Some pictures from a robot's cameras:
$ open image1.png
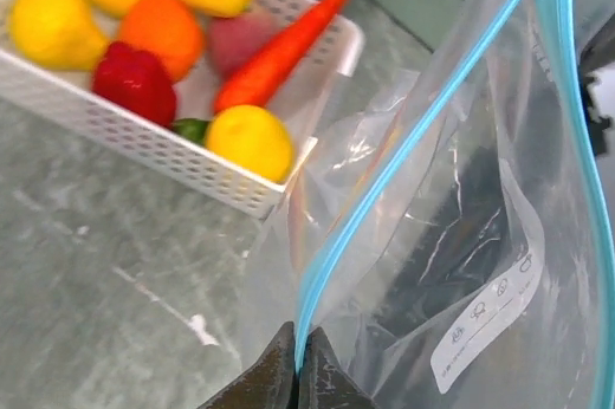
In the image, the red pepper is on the left.
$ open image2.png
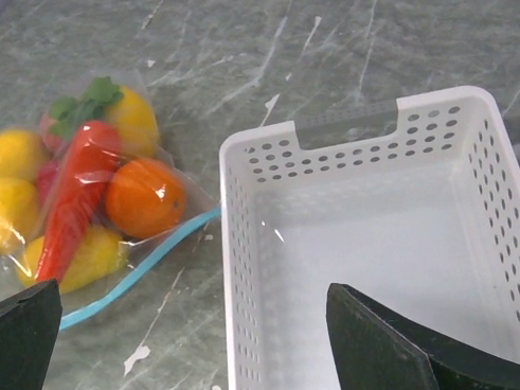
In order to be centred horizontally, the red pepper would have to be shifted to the right.
